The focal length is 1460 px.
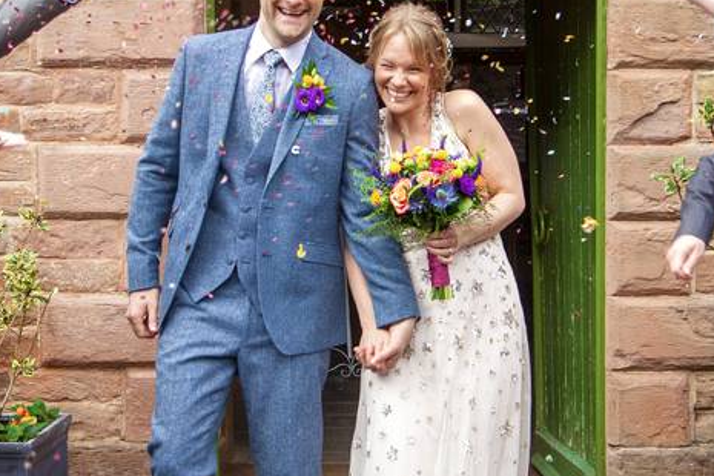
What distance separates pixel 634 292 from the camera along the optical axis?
6.07 meters

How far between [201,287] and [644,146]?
228cm

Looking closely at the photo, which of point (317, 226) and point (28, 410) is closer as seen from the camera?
point (317, 226)

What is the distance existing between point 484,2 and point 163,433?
5072mm

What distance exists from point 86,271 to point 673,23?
8.63ft

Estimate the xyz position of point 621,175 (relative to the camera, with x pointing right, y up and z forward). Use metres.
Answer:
(1.10, 0.26, 6.04)

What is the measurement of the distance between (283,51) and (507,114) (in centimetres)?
452

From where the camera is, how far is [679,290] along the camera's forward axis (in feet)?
19.9

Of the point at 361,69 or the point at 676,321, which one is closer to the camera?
the point at 361,69

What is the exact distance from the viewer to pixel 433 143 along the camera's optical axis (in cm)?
491

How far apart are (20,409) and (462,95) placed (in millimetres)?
2184

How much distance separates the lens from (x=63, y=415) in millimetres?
5936

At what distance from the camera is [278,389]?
14.9 feet

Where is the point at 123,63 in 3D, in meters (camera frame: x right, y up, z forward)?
(-0.96, 0.72, 6.02)

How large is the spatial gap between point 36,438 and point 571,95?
2991 mm

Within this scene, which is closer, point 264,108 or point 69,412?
point 264,108

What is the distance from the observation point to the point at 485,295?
4.79m

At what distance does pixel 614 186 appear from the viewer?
605 cm

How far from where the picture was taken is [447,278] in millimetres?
4738

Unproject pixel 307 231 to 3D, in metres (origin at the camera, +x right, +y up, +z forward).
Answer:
(-0.15, 0.02, 4.60)

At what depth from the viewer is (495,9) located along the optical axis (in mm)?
8941
